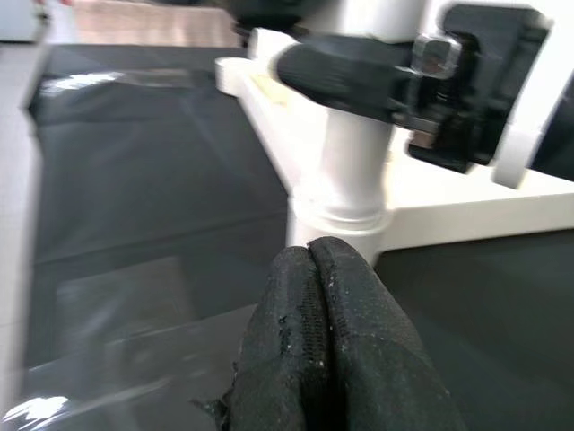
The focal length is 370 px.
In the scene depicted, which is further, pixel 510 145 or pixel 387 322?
pixel 510 145

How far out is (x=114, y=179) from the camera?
27.0 centimetres

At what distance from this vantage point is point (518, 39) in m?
0.105

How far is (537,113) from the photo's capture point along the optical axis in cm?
10.7

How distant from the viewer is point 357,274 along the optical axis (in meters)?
0.073

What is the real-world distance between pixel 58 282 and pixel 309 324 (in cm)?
17.8

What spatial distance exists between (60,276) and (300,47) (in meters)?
0.167

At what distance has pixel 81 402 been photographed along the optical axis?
0.142m

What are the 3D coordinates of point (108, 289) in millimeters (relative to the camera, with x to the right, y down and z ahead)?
(-95, 37, 188)

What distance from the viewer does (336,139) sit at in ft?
0.521

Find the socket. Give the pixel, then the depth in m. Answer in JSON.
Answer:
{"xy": [346, 193], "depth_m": 0.173}

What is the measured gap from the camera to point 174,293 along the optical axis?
19.0 cm

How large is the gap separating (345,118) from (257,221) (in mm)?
119

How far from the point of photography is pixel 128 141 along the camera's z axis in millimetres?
320

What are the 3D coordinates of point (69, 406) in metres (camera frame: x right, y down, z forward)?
(-0.086, 0.073, 0.140)

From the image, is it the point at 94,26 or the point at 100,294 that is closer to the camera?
the point at 100,294

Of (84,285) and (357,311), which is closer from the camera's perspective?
(357,311)

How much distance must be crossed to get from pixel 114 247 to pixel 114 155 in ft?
0.382
